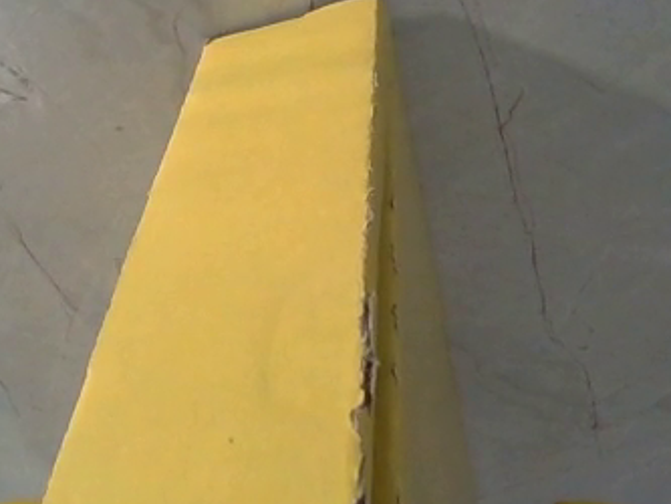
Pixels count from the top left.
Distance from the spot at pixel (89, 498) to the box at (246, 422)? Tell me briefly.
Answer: 1.6 cm
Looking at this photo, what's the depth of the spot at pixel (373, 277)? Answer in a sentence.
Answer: The depth is 8.0 cm.
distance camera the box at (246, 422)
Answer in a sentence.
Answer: The camera is 7.0 cm from the box at (246, 422).
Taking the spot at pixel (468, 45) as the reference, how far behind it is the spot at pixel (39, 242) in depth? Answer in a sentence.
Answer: It's 3.2 cm farther away.
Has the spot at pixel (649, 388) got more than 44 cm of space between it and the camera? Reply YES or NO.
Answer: NO
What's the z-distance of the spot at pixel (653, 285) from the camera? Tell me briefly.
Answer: Somewhere near 16.8 cm.
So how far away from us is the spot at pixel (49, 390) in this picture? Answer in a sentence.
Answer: It's 19.7 cm away.
